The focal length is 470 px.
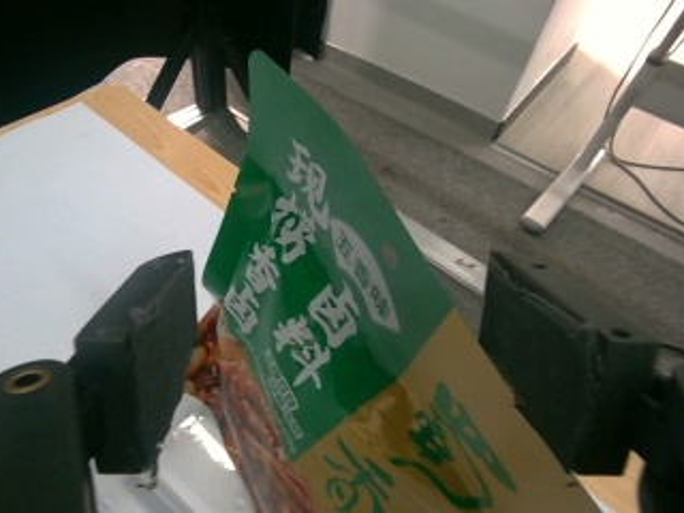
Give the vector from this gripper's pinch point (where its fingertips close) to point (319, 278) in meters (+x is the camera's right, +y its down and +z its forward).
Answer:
(-0.007, -0.001, 0.053)

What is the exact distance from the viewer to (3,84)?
99.8 cm

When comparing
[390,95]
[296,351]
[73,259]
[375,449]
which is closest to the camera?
[375,449]

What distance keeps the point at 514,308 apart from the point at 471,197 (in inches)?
54.77

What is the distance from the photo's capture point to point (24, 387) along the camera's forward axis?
6.0 cm

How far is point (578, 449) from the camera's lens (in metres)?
0.075

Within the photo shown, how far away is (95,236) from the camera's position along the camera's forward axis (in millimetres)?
378

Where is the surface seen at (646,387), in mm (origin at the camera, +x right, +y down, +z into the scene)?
(44, 19, 71)

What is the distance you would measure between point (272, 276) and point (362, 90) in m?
1.638

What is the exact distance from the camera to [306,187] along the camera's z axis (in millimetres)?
153

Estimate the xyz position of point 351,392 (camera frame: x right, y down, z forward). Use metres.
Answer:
(0.003, 0.047, 0.161)

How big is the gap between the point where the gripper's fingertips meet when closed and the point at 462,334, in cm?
3.2

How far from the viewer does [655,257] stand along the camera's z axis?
138.5 centimetres

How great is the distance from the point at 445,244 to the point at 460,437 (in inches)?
46.70

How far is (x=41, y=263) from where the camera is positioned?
0.354 metres

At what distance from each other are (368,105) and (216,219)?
1.352 m

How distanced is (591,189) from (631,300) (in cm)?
41.5

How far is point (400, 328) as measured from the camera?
13.3 centimetres

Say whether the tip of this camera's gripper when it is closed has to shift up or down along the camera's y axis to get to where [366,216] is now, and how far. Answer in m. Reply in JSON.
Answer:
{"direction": "up", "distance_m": 0.020}

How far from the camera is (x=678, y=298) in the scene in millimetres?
1300

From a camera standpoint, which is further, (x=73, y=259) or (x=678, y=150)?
(x=678, y=150)

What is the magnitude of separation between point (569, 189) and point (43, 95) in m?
1.484

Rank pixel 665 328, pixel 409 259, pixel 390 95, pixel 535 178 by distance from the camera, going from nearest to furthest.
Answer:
pixel 409 259
pixel 665 328
pixel 535 178
pixel 390 95

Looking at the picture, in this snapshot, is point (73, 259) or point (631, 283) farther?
point (631, 283)

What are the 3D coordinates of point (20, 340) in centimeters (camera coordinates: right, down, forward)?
(-23.1, 6.1, 31.2)

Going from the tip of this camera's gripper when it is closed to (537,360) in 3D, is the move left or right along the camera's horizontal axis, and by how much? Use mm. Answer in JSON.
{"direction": "right", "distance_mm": 35}

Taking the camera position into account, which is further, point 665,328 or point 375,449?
point 665,328
